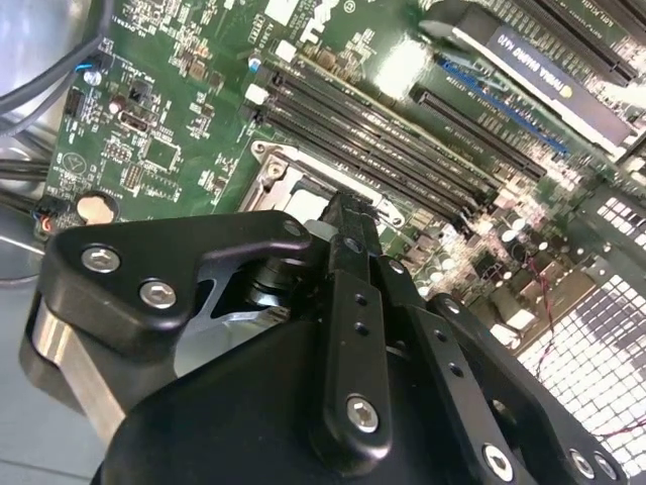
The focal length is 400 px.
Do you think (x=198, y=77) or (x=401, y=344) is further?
(x=198, y=77)

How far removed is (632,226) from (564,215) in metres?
0.04

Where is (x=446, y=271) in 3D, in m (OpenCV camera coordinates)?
(0.085, 0.021, 0.273)

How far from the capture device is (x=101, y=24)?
0.17m

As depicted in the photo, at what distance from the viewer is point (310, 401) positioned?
0.222 feet

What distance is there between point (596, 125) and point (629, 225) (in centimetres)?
10.0

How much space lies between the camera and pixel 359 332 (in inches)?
3.31

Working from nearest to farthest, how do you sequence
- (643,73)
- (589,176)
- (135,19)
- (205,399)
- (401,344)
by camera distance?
1. (205,399)
2. (401,344)
3. (135,19)
4. (643,73)
5. (589,176)

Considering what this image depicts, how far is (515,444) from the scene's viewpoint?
0.09 metres

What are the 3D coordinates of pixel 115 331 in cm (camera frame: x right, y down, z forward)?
(-3.4, 1.5, 6.5)

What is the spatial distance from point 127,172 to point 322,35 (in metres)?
0.13

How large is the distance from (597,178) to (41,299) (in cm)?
28.0

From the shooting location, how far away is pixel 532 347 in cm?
26.1

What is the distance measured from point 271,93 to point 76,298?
154mm

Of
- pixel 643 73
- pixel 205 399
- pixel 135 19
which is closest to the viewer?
pixel 205 399

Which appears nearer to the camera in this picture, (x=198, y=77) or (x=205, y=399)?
(x=205, y=399)

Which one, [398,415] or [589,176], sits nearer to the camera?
[398,415]

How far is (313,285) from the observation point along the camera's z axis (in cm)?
11.0

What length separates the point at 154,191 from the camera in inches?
9.08

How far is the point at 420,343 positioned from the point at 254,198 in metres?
0.16

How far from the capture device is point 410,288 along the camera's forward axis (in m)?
0.12

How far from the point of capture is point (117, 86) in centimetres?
19.9

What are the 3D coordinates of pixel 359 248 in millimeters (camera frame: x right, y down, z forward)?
(12, 2, 127)
